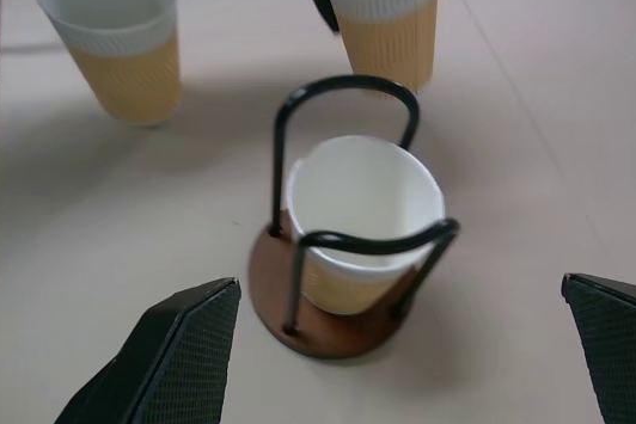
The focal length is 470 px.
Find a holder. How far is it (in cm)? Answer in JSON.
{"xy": [315, 332], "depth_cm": 26.2}
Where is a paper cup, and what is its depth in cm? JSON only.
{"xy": [108, 1], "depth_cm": 29.0}
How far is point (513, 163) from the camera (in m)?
0.365
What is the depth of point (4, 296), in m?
0.259
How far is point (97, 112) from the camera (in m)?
0.325
